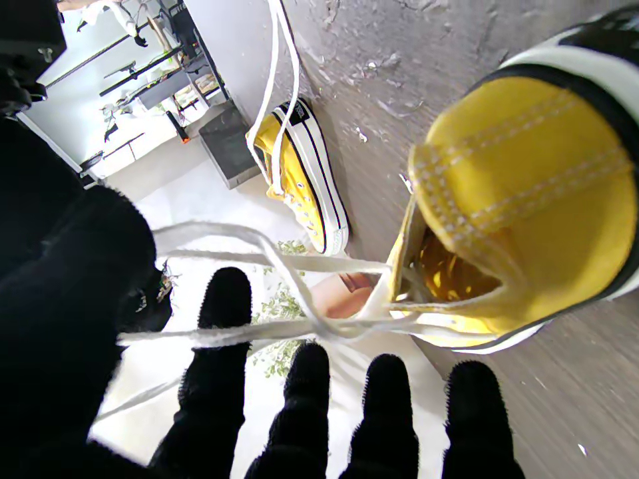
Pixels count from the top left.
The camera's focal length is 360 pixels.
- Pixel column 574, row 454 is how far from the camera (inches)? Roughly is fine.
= 9
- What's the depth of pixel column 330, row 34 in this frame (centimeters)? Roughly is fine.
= 25
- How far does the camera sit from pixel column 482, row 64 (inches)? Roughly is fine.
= 6
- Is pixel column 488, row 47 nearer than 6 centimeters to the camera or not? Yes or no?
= No
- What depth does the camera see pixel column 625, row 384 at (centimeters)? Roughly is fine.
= 16
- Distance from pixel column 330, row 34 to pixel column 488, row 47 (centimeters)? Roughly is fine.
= 14
